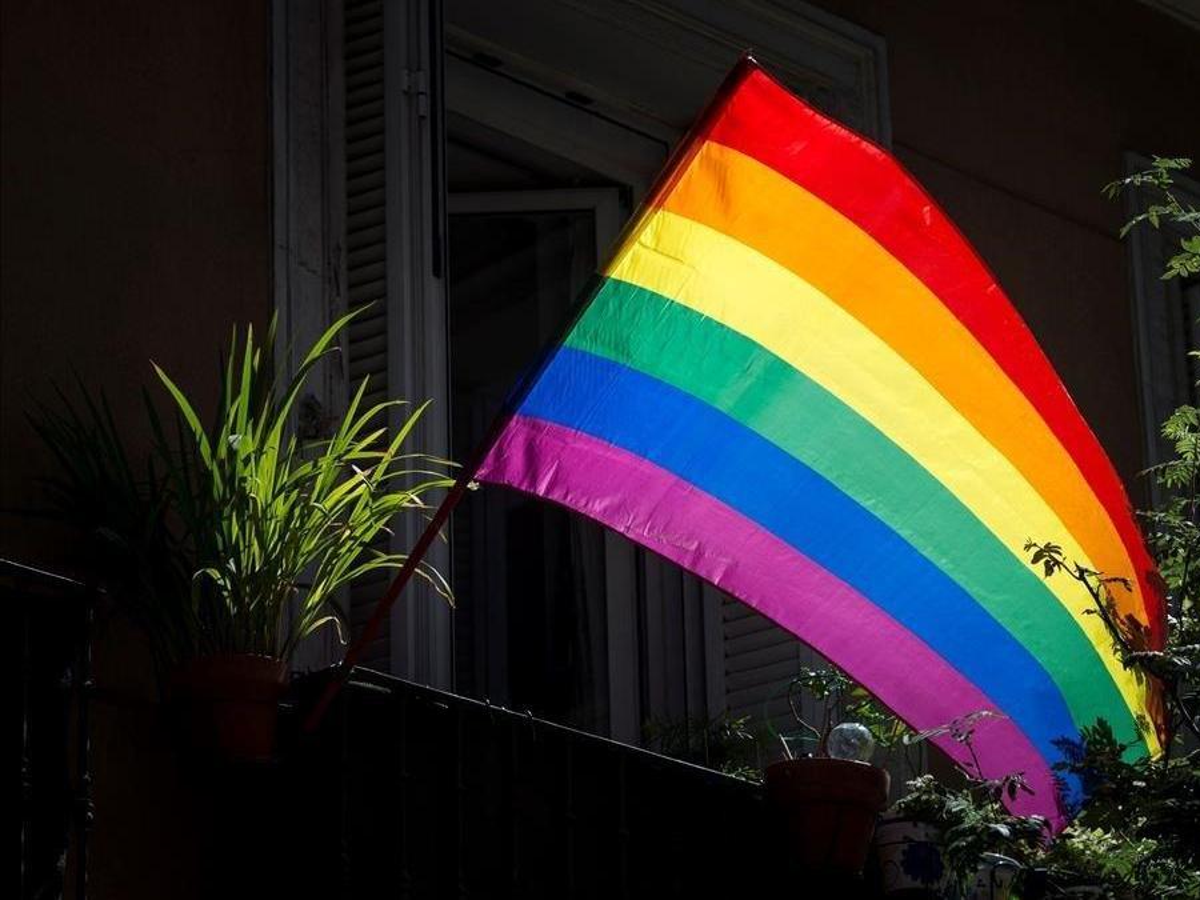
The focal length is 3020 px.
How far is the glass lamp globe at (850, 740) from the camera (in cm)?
705.9
